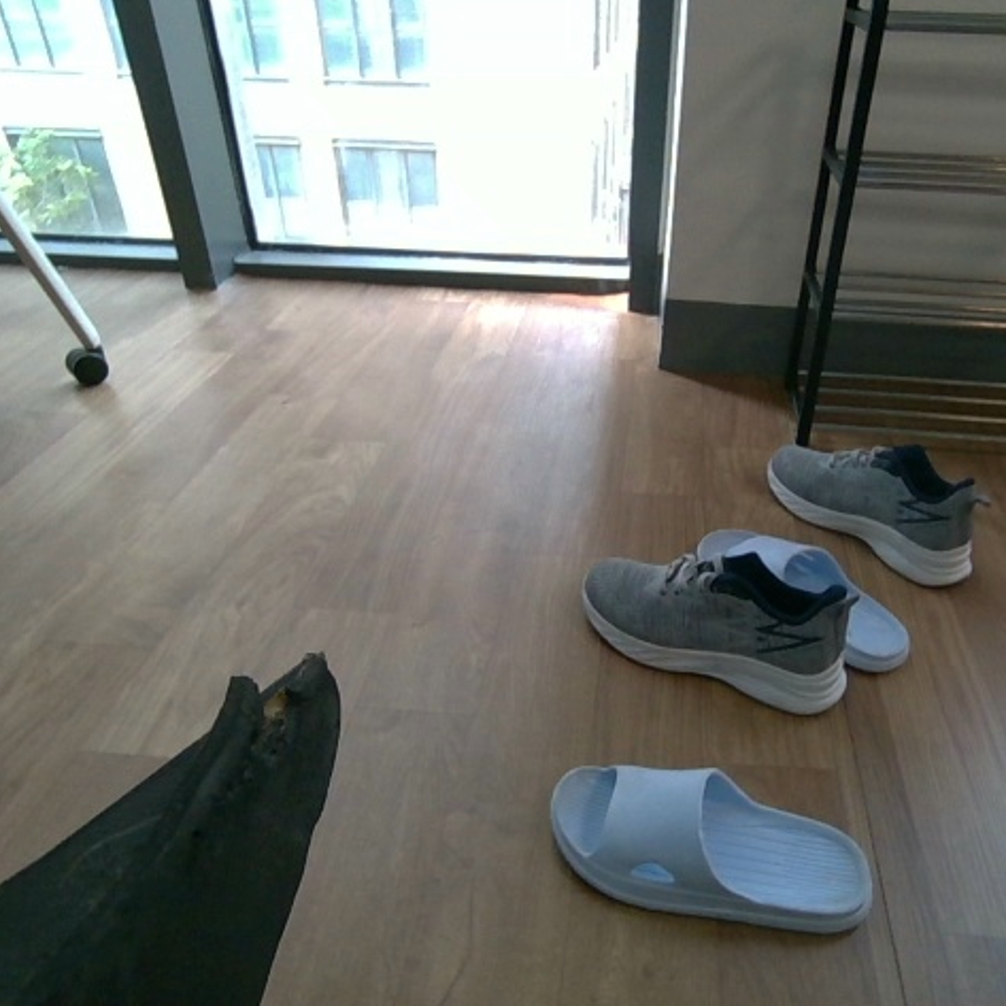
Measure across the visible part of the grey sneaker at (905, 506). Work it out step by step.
Real span ≈ 22.5 cm
Edge pixels: (794, 445), (970, 543)
Span in pixels = √((970 − 794)² + (543 − 445)²) = 201 px
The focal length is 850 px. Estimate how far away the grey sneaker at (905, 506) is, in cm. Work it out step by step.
Distance from the camera = focal length × real span / span in pixels = 850 × 22.5 / 201 = 95.1 cm
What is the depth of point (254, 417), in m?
1.21
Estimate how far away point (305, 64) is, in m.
1.67
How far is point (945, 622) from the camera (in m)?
0.84
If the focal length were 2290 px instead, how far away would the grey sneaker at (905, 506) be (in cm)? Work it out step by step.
Distance from the camera = focal length × real span / span in pixels = 2290 × 22.5 / 201 = 256.3 cm
